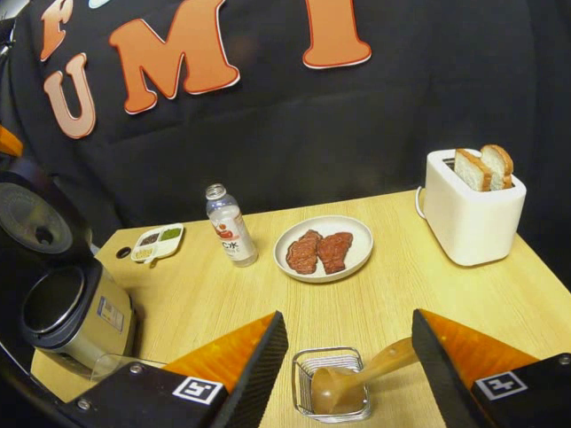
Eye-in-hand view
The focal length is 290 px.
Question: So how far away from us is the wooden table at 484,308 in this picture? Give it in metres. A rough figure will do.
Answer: 0.33 metres

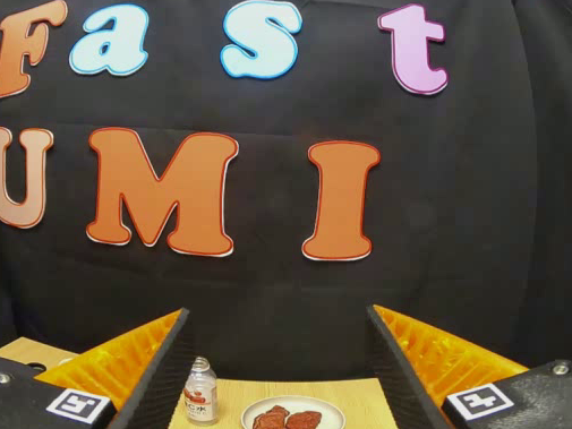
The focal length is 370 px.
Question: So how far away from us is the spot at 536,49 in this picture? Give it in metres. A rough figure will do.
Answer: 0.84 metres

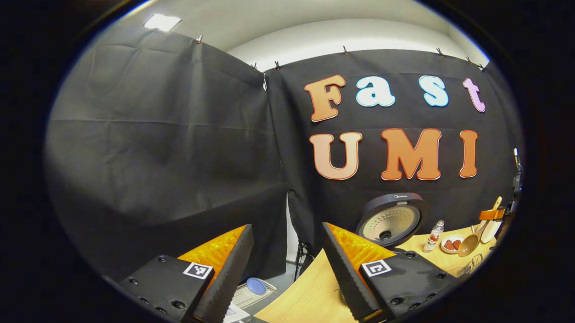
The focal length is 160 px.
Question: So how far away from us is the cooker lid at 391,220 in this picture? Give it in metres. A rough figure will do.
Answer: 0.38 metres

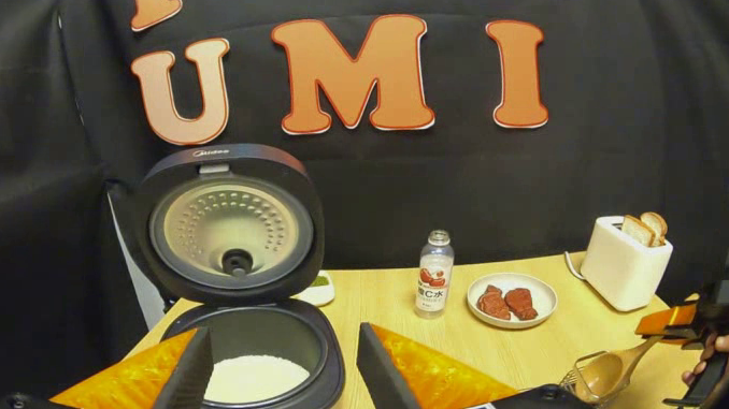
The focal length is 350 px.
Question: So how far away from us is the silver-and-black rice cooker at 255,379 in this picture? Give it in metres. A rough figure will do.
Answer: 0.43 metres

